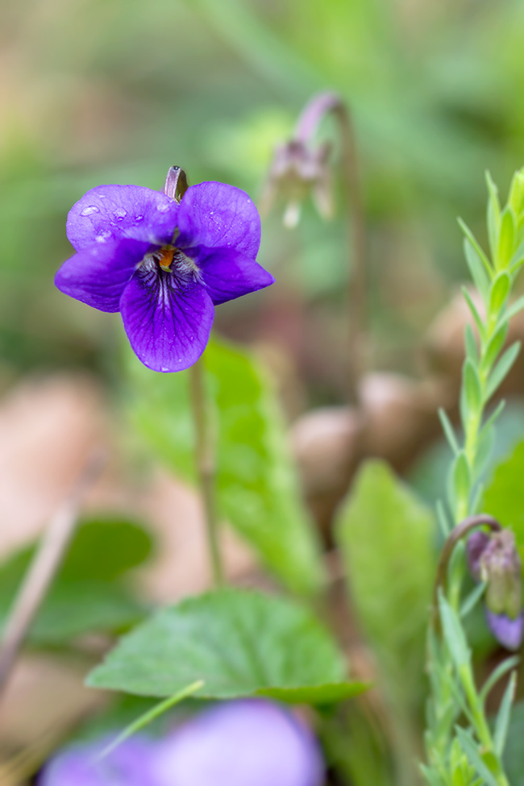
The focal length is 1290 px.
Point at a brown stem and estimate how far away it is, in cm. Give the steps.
Position in the image: (355, 221)
Opposite edges: (328, 93), (357, 402)
Size in the image = √((357 - 328)² + (402 - 93)²) = 310 px
Physical size ≈ 4.3 cm
Depth = focal length × physical size / size in the image = 1290 × 4.3 / 310 = 17.9 cm
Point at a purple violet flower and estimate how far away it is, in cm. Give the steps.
Position in the image: (163, 263)
Opposite edges: (61, 266), (263, 268)
Size in the image = √((263 - 61)² + (268 - 266)²) = 202 px
Physical size ≈ 1.9 cm
Depth = focal length × physical size / size in the image = 1290 × 1.9 / 202 = 12.1 cm
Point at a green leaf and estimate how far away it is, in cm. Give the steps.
Position in the image: (228, 650)
Opposite edges: (110, 653), (337, 650)
Size in the image = √((337 - 110)² + (653 - 650)²) = 227 px
Physical size ≈ 2.7 cm
Depth = focal length × physical size / size in the image = 1290 × 2.7 / 227 = 15.3 cm
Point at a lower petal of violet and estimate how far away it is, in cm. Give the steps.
Position in the image: (166, 318)
Opposite edges: (146, 265), (184, 368)
Size in the image = √((184 - 146)² + (368 - 265)²) = 110 px
Physical size ≈ 1.1 cm
Depth = focal length × physical size / size in the image = 1290 × 1.1 / 110 = 12.9 cm
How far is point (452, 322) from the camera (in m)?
0.185
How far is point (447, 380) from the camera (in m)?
0.191
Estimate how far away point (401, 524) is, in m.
0.160
